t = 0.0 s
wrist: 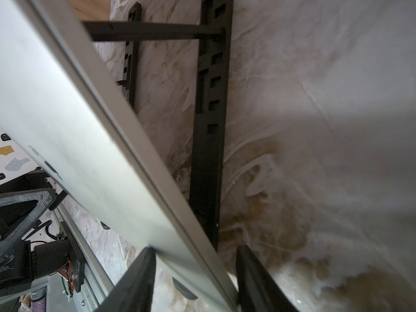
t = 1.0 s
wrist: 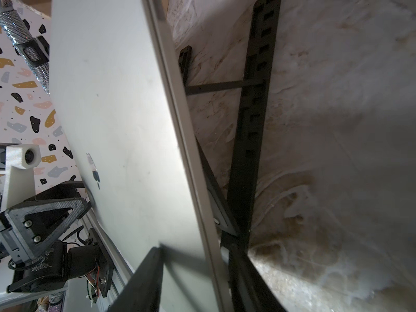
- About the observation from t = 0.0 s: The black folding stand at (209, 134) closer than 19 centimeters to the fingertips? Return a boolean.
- true
